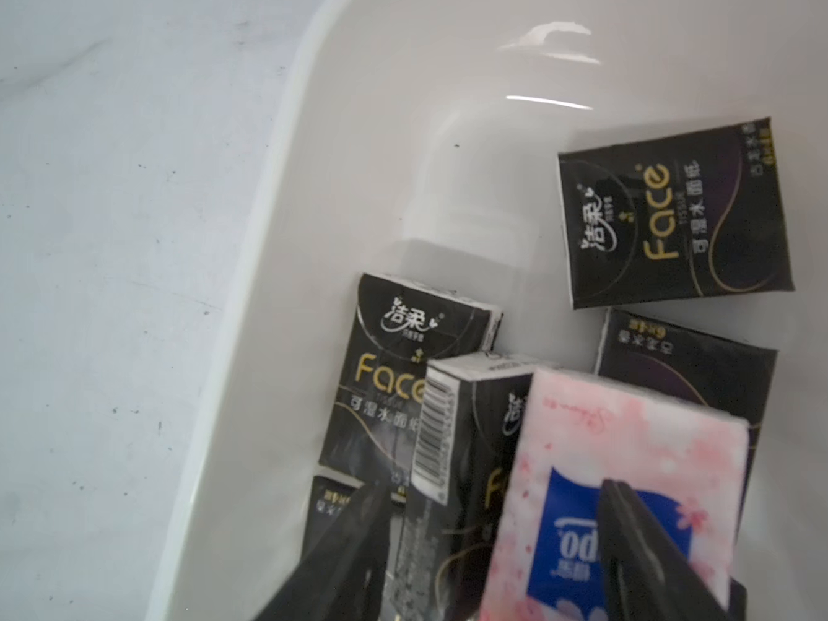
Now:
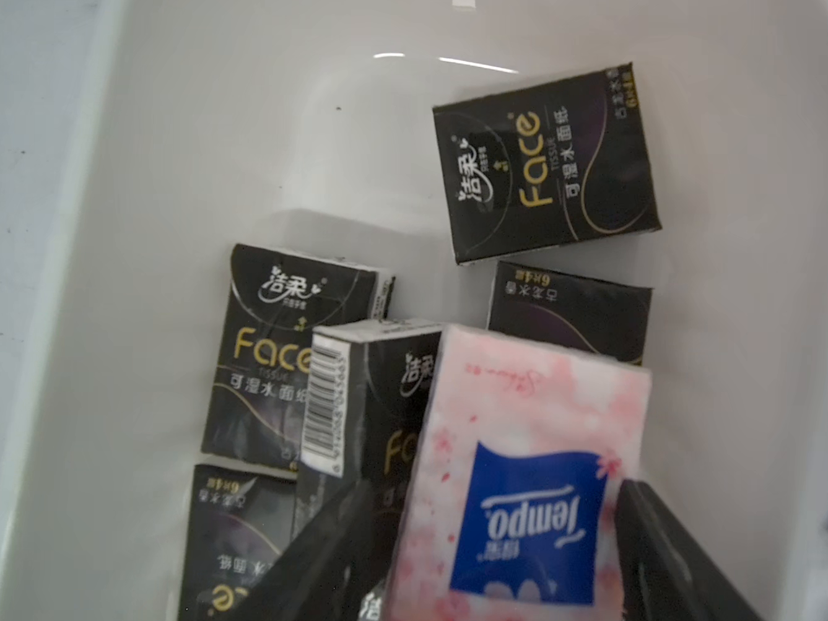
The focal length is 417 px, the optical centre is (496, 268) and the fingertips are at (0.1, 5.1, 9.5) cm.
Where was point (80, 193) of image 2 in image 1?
[261, 230]
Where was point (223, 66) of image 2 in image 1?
[372, 110]
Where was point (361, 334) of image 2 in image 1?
[470, 371]
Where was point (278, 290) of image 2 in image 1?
[399, 321]
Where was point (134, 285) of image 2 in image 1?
[285, 310]
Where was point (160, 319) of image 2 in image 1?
[299, 341]
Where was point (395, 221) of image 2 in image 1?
[507, 256]
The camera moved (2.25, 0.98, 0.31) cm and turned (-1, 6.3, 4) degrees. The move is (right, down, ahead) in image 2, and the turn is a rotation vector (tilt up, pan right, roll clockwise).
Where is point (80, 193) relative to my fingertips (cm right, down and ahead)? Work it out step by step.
Same point in image 1: (261, 230)
Lens distortion: small
Without the rotation = (261, 230) rotated by (1, -6.3, -4) degrees = (193, 239)
Parallax in x = 193 - 80 = 113 px
Pixels from centre = 193 - 496 = -303 px
Depth = (focal length * move right - pixels from centre * move ahead) / parallax = (417 * 2.25 - (-303) * 0.31) / 113 = (938.25 - (-93.93)) / 113 = 1032.18 / 113 = 9.1 cm
Right of the camera = (x - centre x) * depth / focal length = (80 - 496) * 9.1 / 417 = -9.1 cm
Down from the camera = (y - centre y) * depth / focal length = (193 - 268) * 9.1 / 417 = -1.6 cm
From the fingertips = (right, down, depth) - fingertips = (-9.1, -1.6, 9.1) - (0.1, 5.1, 9.5) = (-9.2, -6.7, -0.4) cm
Between the fingers? no
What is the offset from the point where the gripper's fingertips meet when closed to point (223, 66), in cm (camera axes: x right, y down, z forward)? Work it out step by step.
Same point in image 1: (372, 110)
Lens distortion: small
Without the rotation = (372, 110) rotated by (1, -6.3, -4) degrees = (307, 106)
Parallax in x = 307 - 223 = 84 px
Pixels from centre = 307 - 496 = -189 px
Depth = (focal length * move right - pixels from centre * move ahead) / parallax = (417 * 2.25 - (-189) * 0.31) / 84 = (938.25 - (-58.59)) / 84 = 996.84 / 84 = 11.9 cm
Right of the camera: about -7.8 cm
Down from the camera: about -5.4 cm
From the fingertips = (right, down, depth) - fingertips = (-7.8, -5.4, 11.9) - (0.1, 5.1, 9.5) = (-7.9, -10.5, 2.4) cm
Between the fingers? no
